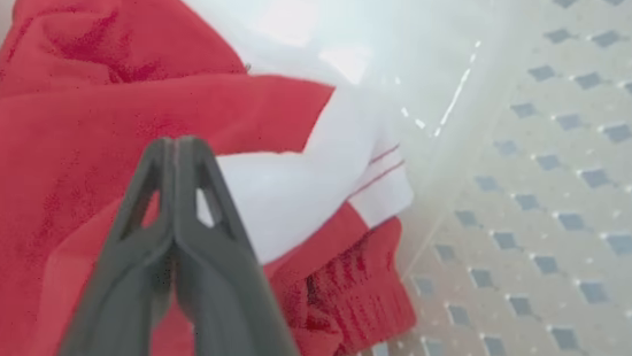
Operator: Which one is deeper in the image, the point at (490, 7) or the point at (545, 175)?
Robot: The point at (490, 7)
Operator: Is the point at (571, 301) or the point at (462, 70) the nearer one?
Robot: The point at (571, 301)
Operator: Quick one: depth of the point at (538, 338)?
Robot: Approx. 14.5 cm
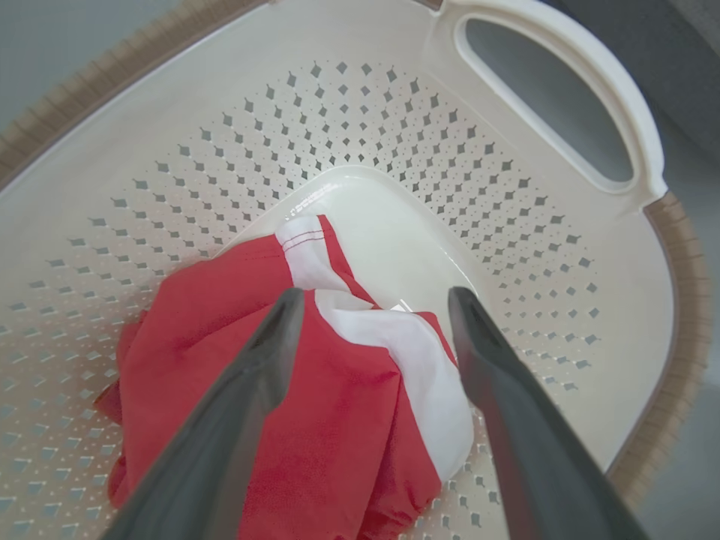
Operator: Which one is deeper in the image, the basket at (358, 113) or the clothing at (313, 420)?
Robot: The basket
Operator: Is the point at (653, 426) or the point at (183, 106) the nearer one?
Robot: The point at (653, 426)
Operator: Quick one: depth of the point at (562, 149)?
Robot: Approx. 15.9 cm
